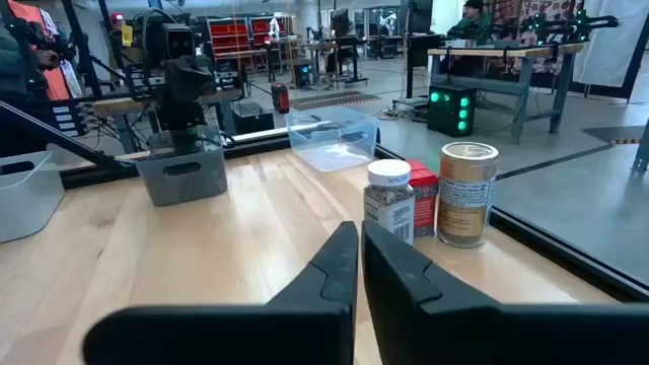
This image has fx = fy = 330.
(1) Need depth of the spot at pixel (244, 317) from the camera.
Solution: Approx. 3.5cm
